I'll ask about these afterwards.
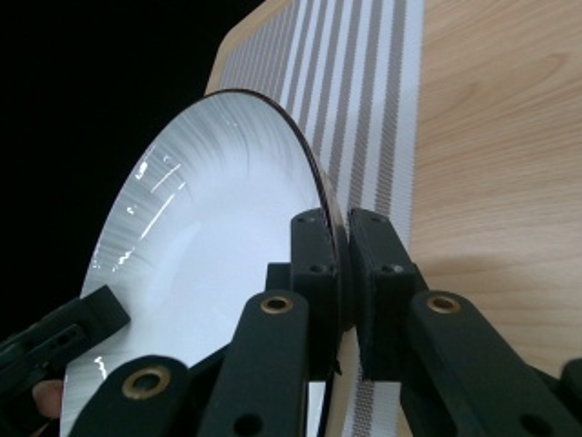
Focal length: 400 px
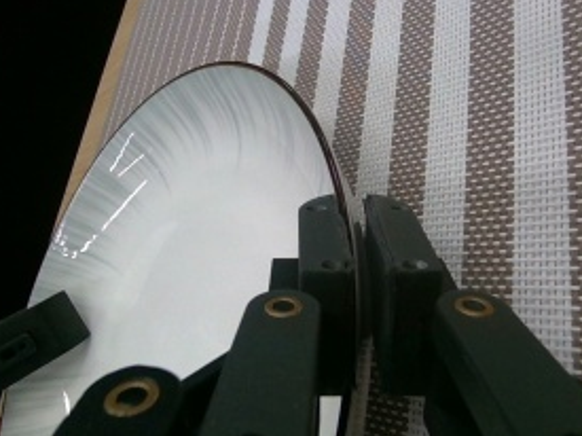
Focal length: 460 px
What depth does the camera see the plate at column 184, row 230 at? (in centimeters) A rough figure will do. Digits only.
18
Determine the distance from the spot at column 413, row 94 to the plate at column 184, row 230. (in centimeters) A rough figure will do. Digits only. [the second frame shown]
10
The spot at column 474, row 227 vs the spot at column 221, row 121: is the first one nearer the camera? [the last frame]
Yep.
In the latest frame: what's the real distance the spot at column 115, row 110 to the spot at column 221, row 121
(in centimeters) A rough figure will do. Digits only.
17
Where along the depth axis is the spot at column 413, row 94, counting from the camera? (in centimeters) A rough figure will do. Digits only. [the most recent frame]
13
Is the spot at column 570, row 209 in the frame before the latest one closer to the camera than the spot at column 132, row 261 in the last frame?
Yep.
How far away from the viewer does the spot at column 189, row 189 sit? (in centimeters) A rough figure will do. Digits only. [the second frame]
18
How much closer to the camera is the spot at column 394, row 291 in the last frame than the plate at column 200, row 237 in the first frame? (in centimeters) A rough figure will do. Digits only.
12
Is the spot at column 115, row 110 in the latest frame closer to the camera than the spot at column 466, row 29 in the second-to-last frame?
Nope.
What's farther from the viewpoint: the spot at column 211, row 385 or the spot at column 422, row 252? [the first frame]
spot at column 422, row 252
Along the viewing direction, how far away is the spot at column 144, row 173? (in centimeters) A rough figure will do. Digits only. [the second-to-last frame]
20
